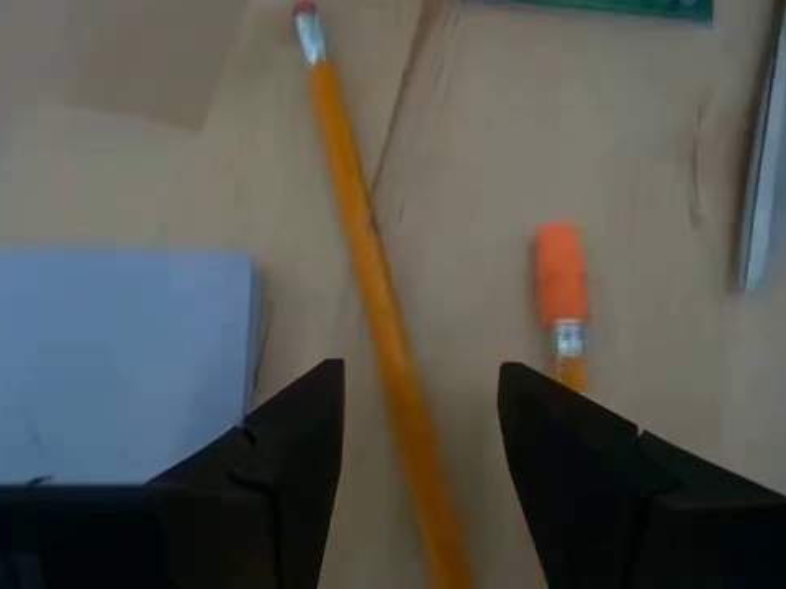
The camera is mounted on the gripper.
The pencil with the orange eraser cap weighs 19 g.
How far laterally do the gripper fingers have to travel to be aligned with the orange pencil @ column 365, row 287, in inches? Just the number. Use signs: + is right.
-0.6
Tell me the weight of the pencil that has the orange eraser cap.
19 g
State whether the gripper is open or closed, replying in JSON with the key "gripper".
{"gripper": "open"}
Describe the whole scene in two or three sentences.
Seen from above, a light brown surface holds a long orange-yellow pencil running down the middle and another pencil with an orange eraser cap to its right. A flat bluish-grey item with straight edges lies on the left, while a green object at the top and a greyish object at the right are cut off by the frame. Two black gripper fingers reach in from the bottom.
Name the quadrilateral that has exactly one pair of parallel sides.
A trapezoid (or trapezium)
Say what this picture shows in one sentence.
A black gripper is held over a pale wooden-looking surface with two orange-yellow pencils, a flat bluish-grey item and a few partly visible objects on it.
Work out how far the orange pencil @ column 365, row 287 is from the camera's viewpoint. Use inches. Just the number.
4.8
